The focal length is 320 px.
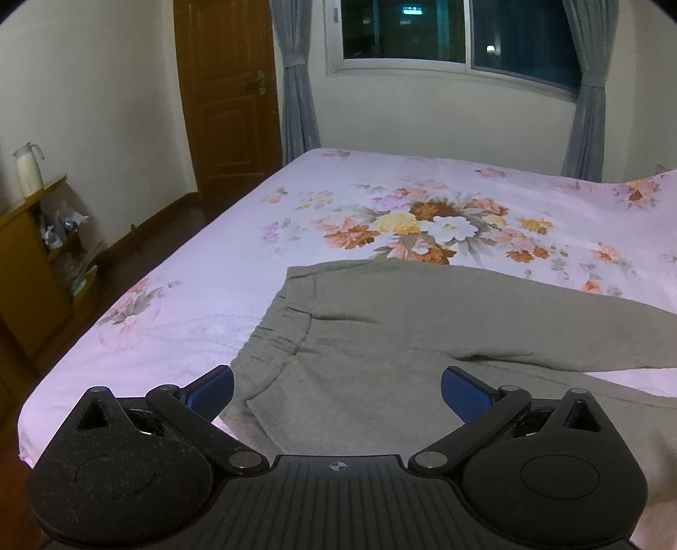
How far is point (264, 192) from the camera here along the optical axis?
0.866 meters

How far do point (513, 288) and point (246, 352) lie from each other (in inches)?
16.66

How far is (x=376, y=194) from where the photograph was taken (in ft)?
2.728

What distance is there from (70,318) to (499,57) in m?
2.829

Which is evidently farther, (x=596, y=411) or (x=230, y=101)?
(x=230, y=101)

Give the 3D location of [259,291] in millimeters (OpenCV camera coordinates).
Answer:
(-131, -3, 510)

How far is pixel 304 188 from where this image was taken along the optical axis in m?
0.881

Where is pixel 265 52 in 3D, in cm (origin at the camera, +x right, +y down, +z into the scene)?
(-47.9, -156.6, 157.9)

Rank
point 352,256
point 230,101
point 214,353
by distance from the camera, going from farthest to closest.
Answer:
1. point 230,101
2. point 352,256
3. point 214,353

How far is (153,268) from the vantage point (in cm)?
165.5

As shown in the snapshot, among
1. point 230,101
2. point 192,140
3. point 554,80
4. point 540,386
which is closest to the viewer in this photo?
point 540,386

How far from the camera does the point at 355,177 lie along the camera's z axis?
958 mm

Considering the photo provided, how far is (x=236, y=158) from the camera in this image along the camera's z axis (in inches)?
82.74

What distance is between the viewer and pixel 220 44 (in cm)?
157.6

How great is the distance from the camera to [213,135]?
203.1 cm

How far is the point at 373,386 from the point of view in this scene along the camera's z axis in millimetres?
336

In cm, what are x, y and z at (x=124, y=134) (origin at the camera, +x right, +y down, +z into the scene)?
(-145.2, -107.2, 157.2)

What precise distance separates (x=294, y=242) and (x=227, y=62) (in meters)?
1.934

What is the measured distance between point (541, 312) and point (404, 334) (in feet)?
0.749

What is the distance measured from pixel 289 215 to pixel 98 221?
1.688 m

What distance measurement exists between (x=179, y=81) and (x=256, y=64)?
70.4cm

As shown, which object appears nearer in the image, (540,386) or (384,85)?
(540,386)

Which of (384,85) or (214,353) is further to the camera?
(384,85)
